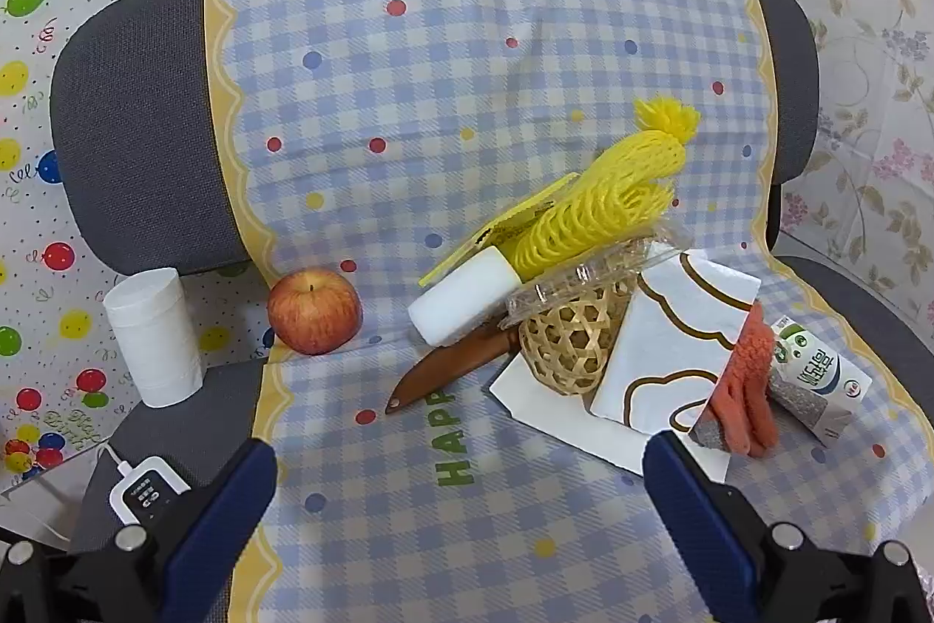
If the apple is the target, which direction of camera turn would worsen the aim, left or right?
right

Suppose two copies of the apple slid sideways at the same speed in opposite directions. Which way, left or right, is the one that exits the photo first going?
left

